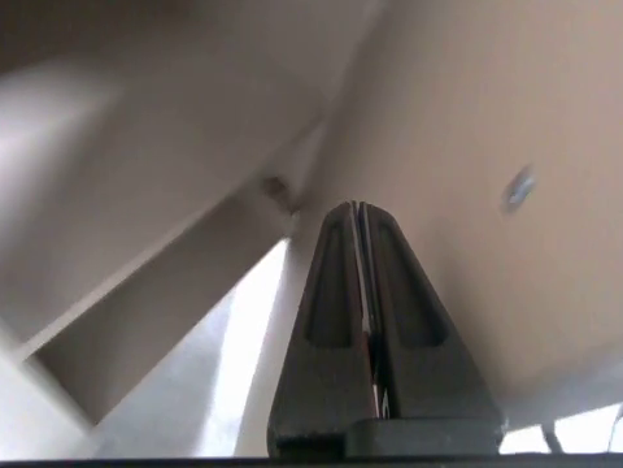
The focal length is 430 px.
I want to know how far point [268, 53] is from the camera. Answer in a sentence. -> It's about 48.7 cm away.
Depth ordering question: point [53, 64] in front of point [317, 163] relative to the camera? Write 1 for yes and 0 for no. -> 1
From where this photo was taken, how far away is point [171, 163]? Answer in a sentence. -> It's roughly 36.7 cm from the lens.
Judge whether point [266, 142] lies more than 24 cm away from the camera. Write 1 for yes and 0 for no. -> 1
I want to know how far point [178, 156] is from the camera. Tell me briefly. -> 37.3 cm or so.
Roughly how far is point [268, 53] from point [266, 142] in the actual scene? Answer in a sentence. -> I'd say 13.4 cm.
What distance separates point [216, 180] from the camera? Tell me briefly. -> Somewhere near 37.5 cm.
